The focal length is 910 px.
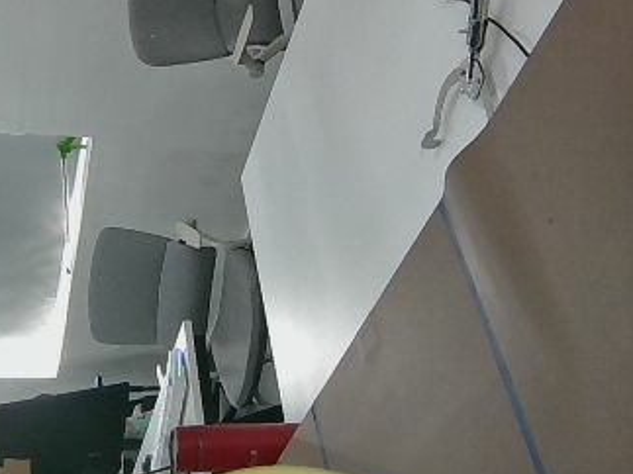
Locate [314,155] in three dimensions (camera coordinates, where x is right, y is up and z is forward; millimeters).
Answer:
(-3, 128, 1430)

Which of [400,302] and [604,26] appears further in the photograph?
[400,302]

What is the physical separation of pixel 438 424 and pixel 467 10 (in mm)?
444

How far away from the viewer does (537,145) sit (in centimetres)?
69.1

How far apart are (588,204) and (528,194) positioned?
0.07m

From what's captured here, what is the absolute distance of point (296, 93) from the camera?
1.52m

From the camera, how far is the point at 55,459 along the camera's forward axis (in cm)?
215.1

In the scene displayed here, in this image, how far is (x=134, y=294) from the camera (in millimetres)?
3142

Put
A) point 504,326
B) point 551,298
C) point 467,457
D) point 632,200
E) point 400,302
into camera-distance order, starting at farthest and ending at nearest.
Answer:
1. point 400,302
2. point 467,457
3. point 504,326
4. point 551,298
5. point 632,200

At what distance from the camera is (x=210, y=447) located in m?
1.31

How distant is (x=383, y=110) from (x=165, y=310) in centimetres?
208.9

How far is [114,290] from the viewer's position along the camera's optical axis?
10.205 ft

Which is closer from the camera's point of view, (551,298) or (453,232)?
(551,298)

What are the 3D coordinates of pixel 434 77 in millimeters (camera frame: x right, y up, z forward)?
(137, 187, 1062)

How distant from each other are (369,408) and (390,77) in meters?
0.43

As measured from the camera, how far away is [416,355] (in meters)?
0.87

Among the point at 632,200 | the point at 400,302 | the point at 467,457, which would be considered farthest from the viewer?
the point at 400,302

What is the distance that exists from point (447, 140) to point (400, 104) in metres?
0.13

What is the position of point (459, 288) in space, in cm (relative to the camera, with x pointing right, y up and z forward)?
(12.1, -4.3, 79.9)

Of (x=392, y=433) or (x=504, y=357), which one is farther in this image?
(x=392, y=433)

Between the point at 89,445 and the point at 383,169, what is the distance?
4.363 feet

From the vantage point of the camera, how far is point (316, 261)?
1414mm

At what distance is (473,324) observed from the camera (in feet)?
2.56
